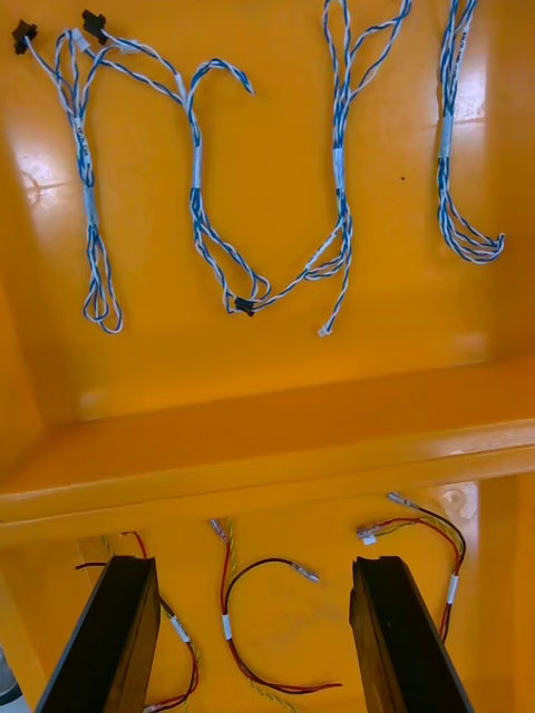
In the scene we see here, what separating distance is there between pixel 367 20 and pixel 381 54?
2.0 centimetres

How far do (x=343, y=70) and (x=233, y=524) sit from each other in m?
0.270

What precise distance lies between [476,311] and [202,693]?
34.5cm

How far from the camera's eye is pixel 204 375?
0.854 ft

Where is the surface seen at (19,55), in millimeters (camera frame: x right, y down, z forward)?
(-114, -144, 208)

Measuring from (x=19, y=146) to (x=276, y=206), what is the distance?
134 mm

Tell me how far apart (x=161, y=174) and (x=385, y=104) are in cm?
11.9

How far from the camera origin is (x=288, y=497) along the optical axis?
0.213 m

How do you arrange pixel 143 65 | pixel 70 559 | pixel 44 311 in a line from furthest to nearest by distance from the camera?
pixel 70 559 → pixel 44 311 → pixel 143 65

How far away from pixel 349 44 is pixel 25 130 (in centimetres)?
16.4

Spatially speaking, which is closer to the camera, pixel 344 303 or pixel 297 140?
pixel 297 140

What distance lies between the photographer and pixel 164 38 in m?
0.208

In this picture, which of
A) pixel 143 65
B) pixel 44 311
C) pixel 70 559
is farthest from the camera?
pixel 70 559

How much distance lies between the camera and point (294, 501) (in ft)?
0.703

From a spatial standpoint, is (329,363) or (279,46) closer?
(279,46)

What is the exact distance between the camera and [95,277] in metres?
0.239

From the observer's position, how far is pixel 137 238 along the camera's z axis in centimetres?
23.5

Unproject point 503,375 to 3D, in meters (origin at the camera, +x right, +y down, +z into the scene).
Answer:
(0.138, 0.011, 0.246)

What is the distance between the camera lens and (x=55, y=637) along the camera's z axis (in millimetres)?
257

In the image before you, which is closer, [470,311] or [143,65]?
[143,65]

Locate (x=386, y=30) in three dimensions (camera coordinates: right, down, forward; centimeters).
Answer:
(6.2, -15.7, 20.9)

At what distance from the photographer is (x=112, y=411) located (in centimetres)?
26.6

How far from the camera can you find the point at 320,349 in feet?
0.844
